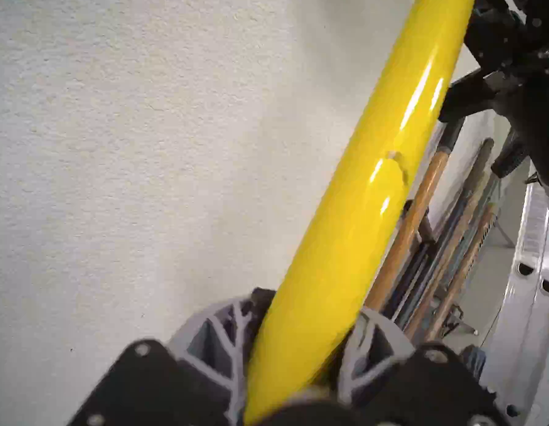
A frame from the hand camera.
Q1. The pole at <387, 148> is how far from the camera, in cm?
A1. Around 9.7 centimeters

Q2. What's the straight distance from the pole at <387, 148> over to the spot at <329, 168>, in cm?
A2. Around 39.0 centimeters

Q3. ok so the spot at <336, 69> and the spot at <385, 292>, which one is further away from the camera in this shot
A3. The spot at <385, 292>

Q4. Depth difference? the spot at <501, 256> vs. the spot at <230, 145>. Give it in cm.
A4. Around 207.4 centimeters

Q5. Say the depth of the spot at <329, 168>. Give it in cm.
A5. Around 48.0 centimeters

